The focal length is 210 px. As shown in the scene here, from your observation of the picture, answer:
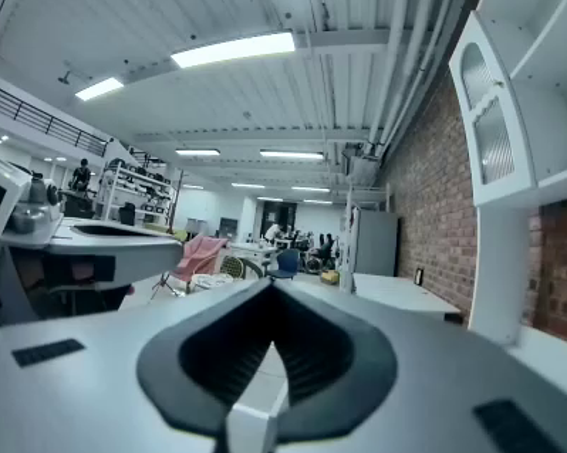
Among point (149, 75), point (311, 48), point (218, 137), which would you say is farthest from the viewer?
point (218, 137)

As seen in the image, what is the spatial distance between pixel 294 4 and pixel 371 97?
1609 millimetres

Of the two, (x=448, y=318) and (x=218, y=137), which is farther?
(x=218, y=137)

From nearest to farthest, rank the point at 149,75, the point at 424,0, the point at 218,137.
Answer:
the point at 424,0 → the point at 149,75 → the point at 218,137

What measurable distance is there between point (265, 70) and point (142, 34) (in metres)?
1.522

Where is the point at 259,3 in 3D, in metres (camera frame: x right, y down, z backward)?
(-0.210, -1.877, -1.211)

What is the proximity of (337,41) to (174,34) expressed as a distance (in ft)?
5.727

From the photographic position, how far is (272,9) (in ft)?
4.142

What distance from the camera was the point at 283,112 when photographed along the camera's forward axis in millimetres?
3041

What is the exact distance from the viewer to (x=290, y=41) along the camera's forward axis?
1.286 metres

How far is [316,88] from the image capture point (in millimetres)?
2371

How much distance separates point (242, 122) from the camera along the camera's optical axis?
348.8 centimetres

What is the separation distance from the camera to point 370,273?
271.8cm

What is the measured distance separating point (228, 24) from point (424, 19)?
5.702 feet

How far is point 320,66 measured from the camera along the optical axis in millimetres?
1944

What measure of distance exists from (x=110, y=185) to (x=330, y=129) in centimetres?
476.4

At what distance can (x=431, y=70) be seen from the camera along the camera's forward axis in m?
1.388

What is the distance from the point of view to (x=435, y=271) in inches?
62.50

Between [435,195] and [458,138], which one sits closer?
[458,138]

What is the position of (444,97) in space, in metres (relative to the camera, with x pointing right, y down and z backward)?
(1.344, -0.989, -1.307)

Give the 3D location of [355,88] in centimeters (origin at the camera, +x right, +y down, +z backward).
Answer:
(93.7, -169.7, -225.6)

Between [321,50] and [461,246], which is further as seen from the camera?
[321,50]

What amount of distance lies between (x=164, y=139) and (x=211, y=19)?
3.412 m
